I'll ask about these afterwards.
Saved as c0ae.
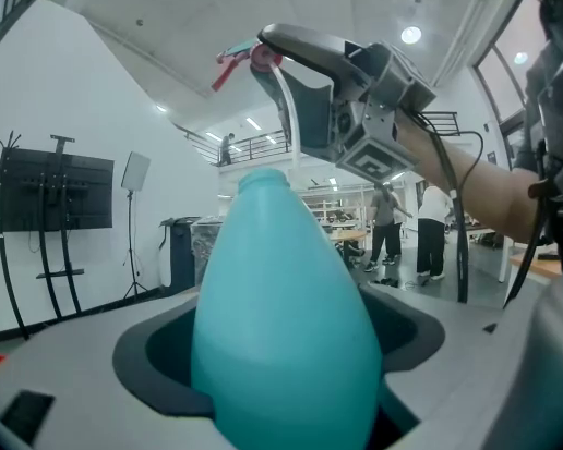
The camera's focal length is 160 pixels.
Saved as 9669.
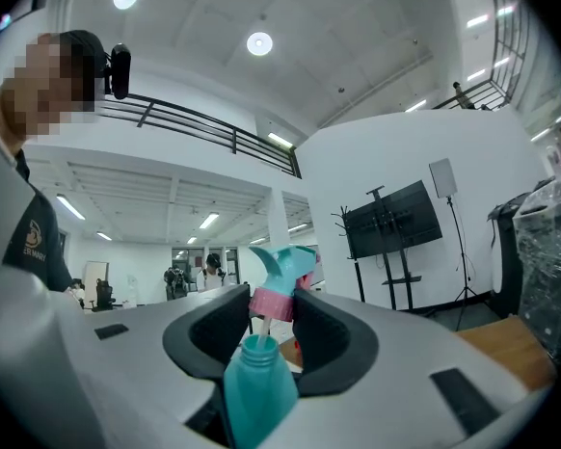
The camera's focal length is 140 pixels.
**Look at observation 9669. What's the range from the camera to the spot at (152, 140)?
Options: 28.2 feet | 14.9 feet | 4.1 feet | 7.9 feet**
4.1 feet

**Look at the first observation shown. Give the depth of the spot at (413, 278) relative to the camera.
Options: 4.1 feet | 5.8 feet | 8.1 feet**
5.8 feet

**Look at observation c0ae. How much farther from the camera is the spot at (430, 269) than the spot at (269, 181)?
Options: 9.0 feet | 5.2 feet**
5.2 feet

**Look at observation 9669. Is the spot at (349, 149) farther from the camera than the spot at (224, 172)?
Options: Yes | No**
Yes

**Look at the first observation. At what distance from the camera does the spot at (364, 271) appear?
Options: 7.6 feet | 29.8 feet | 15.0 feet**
7.6 feet

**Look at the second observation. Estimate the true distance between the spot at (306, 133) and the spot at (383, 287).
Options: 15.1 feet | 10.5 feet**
15.1 feet

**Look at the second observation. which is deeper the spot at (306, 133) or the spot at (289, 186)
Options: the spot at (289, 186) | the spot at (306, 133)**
the spot at (306, 133)

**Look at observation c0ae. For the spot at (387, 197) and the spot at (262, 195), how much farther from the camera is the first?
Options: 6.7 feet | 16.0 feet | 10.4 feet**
6.7 feet

